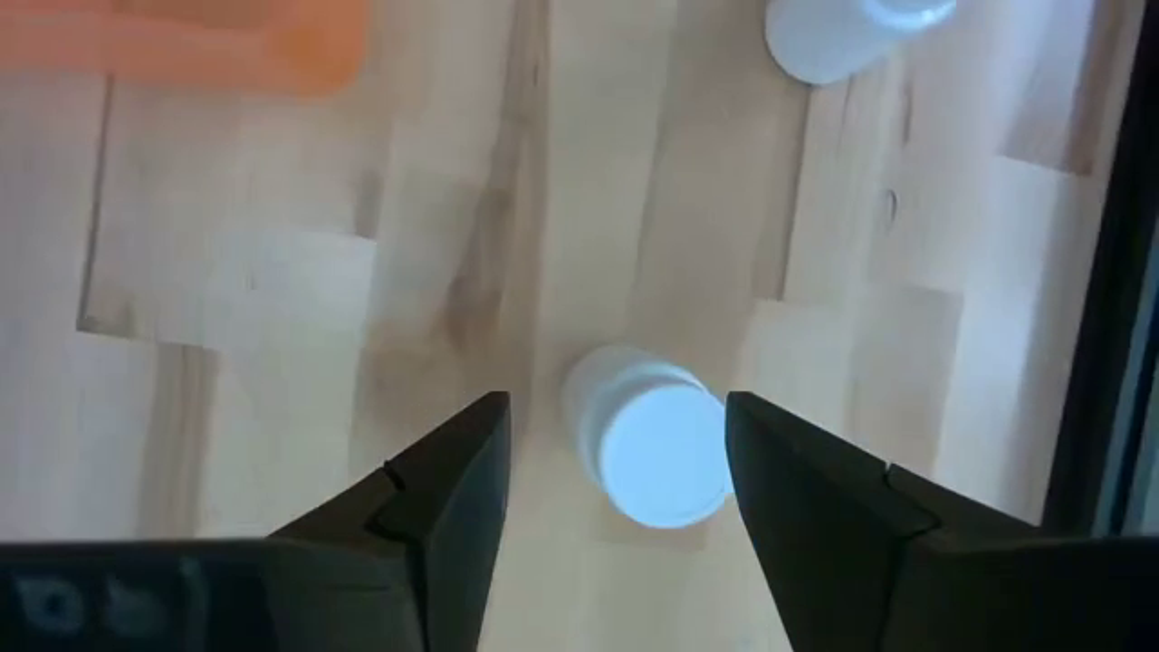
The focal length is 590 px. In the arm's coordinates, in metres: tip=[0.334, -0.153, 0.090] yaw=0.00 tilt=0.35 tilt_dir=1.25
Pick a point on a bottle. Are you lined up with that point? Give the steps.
Bottle: pixel (826, 35)
Going straight down, the gripper lands at: (599, 395)
Gap right in the image ~ 0.076 m
Gap up in the image ~ 0.107 m
Image right, in the arm's axes = (cos(yaw), sin(yaw)) = (cos(0.00), sin(0.00)) = (1.000, 0.000)
Image up, in the arm's axes = (-sin(yaw), cos(yaw)) = (0.000, 1.000)
Move = gap right * image right + gap up * image up = 0.076 * (1.000, 0.000) + 0.107 * (0.000, 1.000) = (0.076, 0.107) m
New position = tip + move = (0.334, -0.153) + (0.076, 0.107) = (0.410, -0.046) m
Length of the move = sqrt(0.076**2 + 0.107**2) = 0.131 m
Lined up (within 0.02 m)? 0.131 >= 0.02, so no
